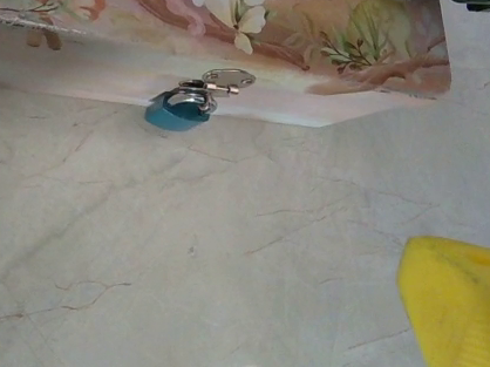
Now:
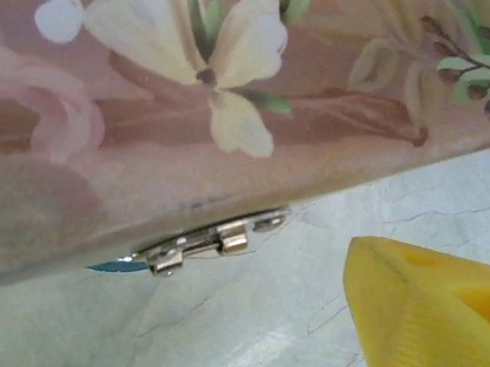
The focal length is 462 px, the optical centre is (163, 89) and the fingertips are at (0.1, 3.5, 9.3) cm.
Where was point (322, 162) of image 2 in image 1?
[267, 62]
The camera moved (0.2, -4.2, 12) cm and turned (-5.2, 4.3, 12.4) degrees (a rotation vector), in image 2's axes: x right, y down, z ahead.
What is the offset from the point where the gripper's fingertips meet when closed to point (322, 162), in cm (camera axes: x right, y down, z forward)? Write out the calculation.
Same point in image 1: (267, 62)
Lens distortion: small
With the camera's turn undone = (267, 62) rotated by (5.2, -4.3, -12.4) degrees = (220, 2)
Shift in y = 2 − 162 = -160 px
Pixels from centre = 2 − 89 = -87 px
Depth = (focal length × move down − pixels from centre × move ahead) ÷ shift = (462 × (-4.2) − (-87) × 12) ÷ (-160) = (-1940.4 − (-1044)) ÷ (-160) = -896.4 ÷ (-160) = 5.6 cm
Right of the camera = (x − centre x) × depth ÷ focal length = (322 − 163) × 5.6 ÷ 462 = 1.9 cm
Down from the camera = (y − centre y) × depth ÷ focal length = (162 − 89) × 5.6 ÷ 462 = 0.9 cm
From the fingertips = (right, down, depth) − fingertips = (1.9, 0.9, 5.6) − (0.1, 3.5, 9.3) = (1.8, -2.6, -3.7) cm
Between the fingers? no
